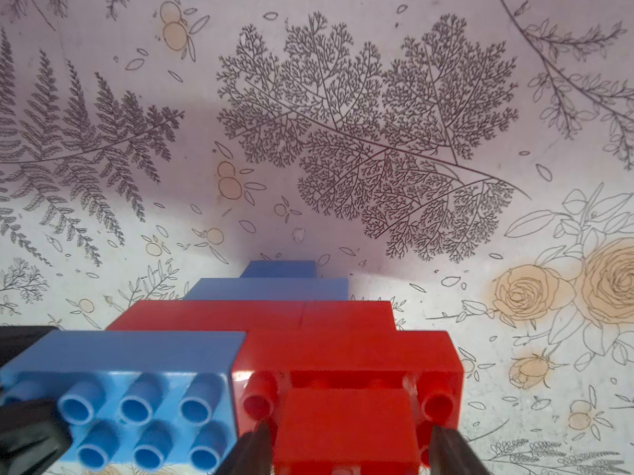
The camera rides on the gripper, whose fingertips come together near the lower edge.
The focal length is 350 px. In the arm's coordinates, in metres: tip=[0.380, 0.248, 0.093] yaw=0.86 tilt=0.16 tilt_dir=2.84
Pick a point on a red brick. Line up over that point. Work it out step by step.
Red brick: at (346, 468)
Going straight down, the gripper lands at: (365, 458)
Offset right in the image ~ -0.004 m
Offset up in the image ~ 0.011 m, after correcting for the viewing angle (in raw pixels, the point is below the landing spot)
Image right, in the arm's axes = (cos(yaw), sin(yaw)) = (cos(0.86), sin(0.86)) = (0.652, 0.758)
Image up, in the arm's axes = (-sin(yaw), cos(yaw)) = (-0.758, 0.652)
Move = offset right * image right + offset up * image up = -0.004 * (0.652, 0.758) + 0.011 * (-0.758, 0.652) = (-0.011, 0.004) m
New position = tip + move = (0.380, 0.248) + (-0.011, 0.004) = (0.369, 0.252) m
Distance to move = sqrt((-0.011)**2 + 0.004**2) = 0.012 m
Lined up to begin with (within 0.02 m)? 0.012 < 0.02, so yes
